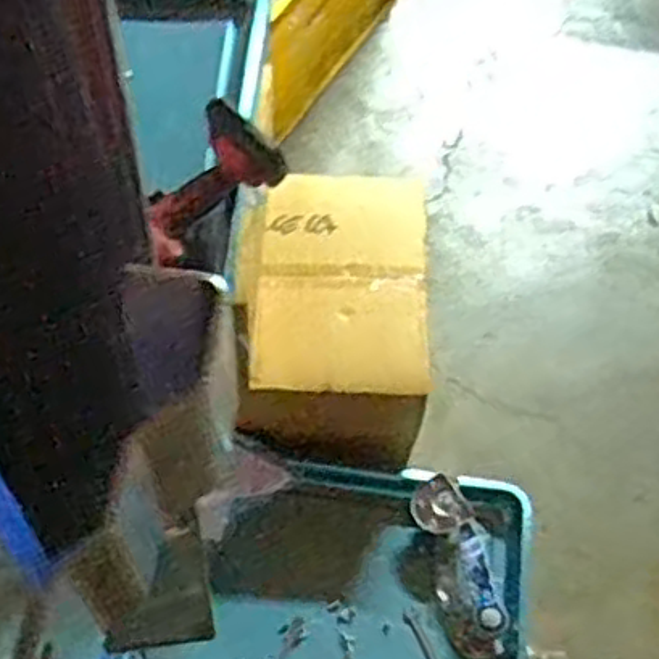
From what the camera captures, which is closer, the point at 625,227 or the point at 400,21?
the point at 625,227

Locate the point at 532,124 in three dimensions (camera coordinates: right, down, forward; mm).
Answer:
(384, -388, 1921)

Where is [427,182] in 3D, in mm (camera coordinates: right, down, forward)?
(176, -264, 1799)

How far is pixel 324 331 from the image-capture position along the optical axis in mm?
1400

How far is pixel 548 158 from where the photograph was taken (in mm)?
1881

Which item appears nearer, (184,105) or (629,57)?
(184,105)

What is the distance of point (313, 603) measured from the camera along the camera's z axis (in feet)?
4.49

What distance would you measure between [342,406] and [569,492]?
416 millimetres

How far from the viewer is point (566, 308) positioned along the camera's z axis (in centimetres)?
169.2

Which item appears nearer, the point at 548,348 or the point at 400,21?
the point at 548,348

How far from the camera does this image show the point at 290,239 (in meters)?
1.50

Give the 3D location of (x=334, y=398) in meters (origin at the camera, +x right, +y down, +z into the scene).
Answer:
(0.006, 0.101, 1.403)

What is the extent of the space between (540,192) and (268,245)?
0.61 meters

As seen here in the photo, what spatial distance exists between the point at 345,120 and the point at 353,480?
0.83m

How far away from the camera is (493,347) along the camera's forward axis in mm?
1680

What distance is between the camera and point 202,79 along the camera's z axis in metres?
1.25

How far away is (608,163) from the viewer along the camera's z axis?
6.158 ft

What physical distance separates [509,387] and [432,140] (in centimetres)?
55.2

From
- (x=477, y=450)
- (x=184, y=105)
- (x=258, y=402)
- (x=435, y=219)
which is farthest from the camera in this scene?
(x=435, y=219)

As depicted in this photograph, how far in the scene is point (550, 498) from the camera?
5.060ft

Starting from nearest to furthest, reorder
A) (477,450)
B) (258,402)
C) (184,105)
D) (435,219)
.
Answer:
(184,105) < (258,402) < (477,450) < (435,219)

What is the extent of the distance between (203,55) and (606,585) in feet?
3.21

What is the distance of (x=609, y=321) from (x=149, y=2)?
90.0 centimetres
